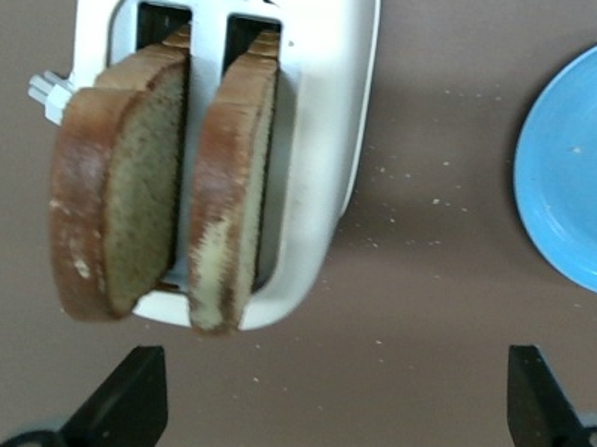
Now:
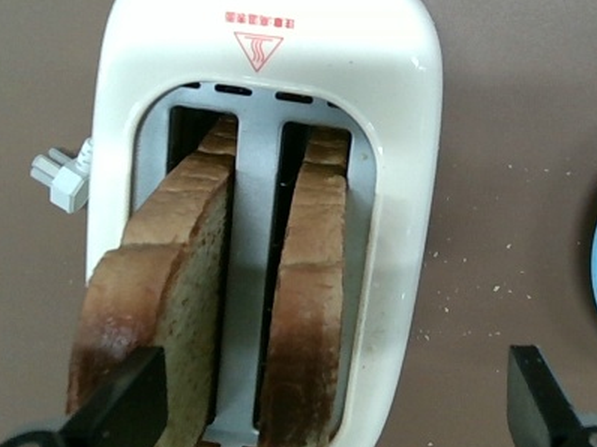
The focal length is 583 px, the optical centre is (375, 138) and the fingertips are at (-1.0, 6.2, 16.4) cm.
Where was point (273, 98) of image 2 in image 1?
out of view
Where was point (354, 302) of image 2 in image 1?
[284, 163]
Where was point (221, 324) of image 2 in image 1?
[179, 187]
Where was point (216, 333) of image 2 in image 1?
[175, 193]
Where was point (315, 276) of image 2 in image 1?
[236, 107]
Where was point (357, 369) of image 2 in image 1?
[287, 220]
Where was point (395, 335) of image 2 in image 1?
[321, 193]
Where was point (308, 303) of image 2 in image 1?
[227, 121]
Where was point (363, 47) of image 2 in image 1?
out of view
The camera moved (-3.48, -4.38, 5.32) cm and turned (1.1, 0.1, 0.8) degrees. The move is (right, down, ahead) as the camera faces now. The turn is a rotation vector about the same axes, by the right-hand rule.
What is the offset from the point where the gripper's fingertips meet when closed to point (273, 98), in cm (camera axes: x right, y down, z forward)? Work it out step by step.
Match in image 1: out of view, so can't triangulate
Depth by eye ≈ 20.7 cm
Right of the camera = (x − centre x) × depth / focal length = (273 − 375) × 20.7 / 583 = -3.6 cm
Down from the camera = (y − centre y) × depth / focal length = (98 − 138) × 20.7 / 583 = -1.4 cm
From the fingertips = (right, down, depth) − fingertips = (-3.6, -1.4, 20.7) − (-1.0, 6.2, 16.4) = (-2.6, -7.6, 4.3) cm
Between the fingers? no
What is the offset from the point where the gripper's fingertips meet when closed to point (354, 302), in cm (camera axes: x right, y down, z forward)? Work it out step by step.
Match in image 1: (284, 163)
Lens distortion: small
Without the rotation = (284, 163) rotated by (-1.1, -0.1, -0.8) degrees = (283, 176)
Shift in y = 176 − 302 = -126 px
Pixels from centre = 176 − 138 = 38 px
Depth = (focal length × move down − pixels from centre × move ahead) / shift = (583 × (-4.38) − 38 × 5.32) / (-126) = (-2553.54 − 202.16) / (-126) = -2755.7 / (-126) = 21.9 cm
Right of the camera = (x − centre x) × depth / focal length = (354 − 375) × 21.9 / 583 = -0.8 cm
Down from the camera = (y − centre y) × depth / focal length = (302 − 138) × 21.9 / 583 = 6.2 cm
From the fingertips = (right, down, depth) − fingertips = (-0.8, 6.2, 21.9) − (-1.0, 6.2, 16.4) = (0.2, 0.0, 5.5) cm
Between the fingers? no
